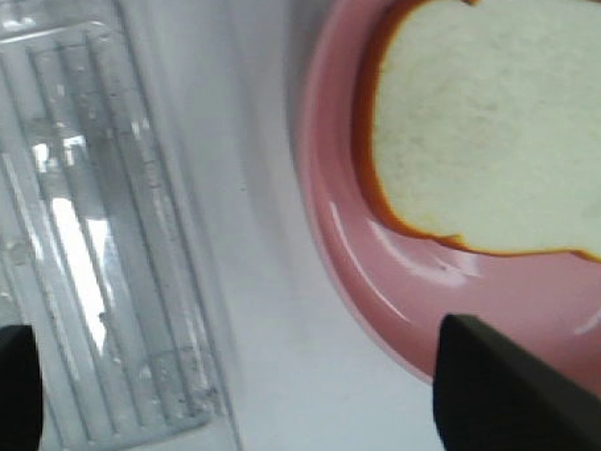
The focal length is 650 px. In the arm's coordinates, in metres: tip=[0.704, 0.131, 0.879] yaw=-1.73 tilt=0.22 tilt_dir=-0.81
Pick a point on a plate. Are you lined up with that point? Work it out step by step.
Plate: pixel (584, 315)
Going straight down, the gripper lands at: (177, 205)
Offset right in the picture ≈ 0.179 m
Offset up in the picture ≈ -0.049 m
Picture right, in the arm's axes = (cos(yaw), sin(yaw)) = (cos(-1.73), sin(-1.73)) = (-0.159, -0.987)
Picture up, in the arm's axes = (-sin(yaw), cos(yaw)) = (0.987, -0.159)
Move = offset right * picture right + offset up * picture up = 0.179 * (-0.159, -0.987) + (-0.049) * (0.987, -0.159) = (-0.077, -0.169) m
Target = tip + move = (0.704, 0.131) + (-0.077, -0.169) = (0.627, -0.038) m
Distance to move = sqrt((-0.077)^2 + (-0.169)^2) = 0.186 m
Lined up (within 0.02 m)? 0.186 >= 0.02, so no
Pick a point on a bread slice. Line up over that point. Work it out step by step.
Bread slice: pixel (507, 130)
Going straight down, the gripper lands at: (177, 205)
Offset right in the picture ≈ 0.124 m
Offset up in the picture ≈ 0.033 m
Picture right, in the arm's axes = (cos(yaw), sin(yaw)) = (cos(-1.73), sin(-1.73)) = (-0.159, -0.987)
Picture up, in the arm's axes = (-sin(yaw), cos(yaw)) = (0.987, -0.159)
Move = offset right * picture right + offset up * picture up = 0.124 * (-0.159, -0.987) + 0.033 * (0.987, -0.159) = (0.013, -0.128) m
Target = tip + move = (0.704, 0.131) + (0.013, -0.128) = (0.717, 0.003) m
Distance to move = sqrt(0.013^2 + (-0.128)^2) = 0.129 m
Lined up already (within 0.02 m)? 0.129 >= 0.02, so no
